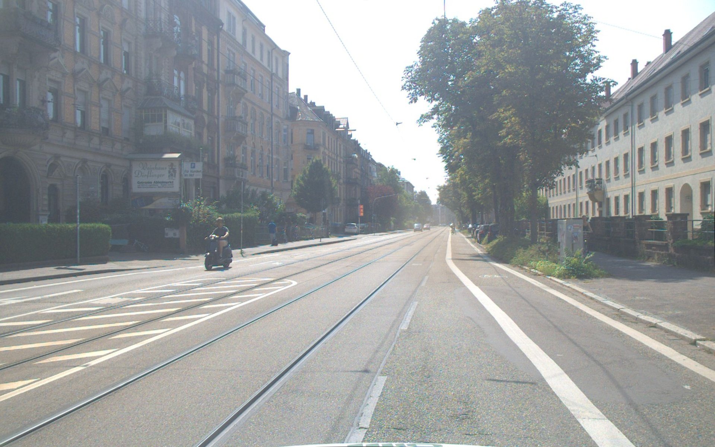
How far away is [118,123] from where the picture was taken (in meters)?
34.6

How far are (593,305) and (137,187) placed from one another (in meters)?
24.2

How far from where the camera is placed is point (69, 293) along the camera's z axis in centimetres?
1353

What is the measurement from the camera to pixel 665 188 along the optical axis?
3749 centimetres

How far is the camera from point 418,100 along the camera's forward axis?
106 feet

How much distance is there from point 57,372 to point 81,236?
1671 centimetres

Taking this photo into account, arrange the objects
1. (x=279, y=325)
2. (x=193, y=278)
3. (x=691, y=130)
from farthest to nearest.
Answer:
(x=691, y=130) > (x=193, y=278) > (x=279, y=325)

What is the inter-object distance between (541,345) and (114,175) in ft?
103

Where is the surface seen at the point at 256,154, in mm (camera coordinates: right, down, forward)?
(-10482, -6107, 58898)

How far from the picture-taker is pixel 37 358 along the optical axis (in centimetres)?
699

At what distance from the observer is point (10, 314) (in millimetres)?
10363

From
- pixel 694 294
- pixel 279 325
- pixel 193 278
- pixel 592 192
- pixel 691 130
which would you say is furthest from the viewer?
pixel 592 192

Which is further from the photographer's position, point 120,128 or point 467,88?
point 120,128

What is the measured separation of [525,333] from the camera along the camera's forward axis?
828cm

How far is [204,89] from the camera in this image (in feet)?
153

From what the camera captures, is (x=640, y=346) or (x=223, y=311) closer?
(x=640, y=346)

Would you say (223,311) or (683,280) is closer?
(223,311)

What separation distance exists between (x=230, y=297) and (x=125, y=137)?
2610cm

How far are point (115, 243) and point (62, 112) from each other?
683 cm

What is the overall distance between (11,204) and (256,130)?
32.3m

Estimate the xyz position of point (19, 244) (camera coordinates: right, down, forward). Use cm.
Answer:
(-1067, 72, 1869)

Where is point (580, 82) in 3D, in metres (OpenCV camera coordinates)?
(7.99, -4.80, 22.09)

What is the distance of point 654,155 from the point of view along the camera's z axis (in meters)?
39.9
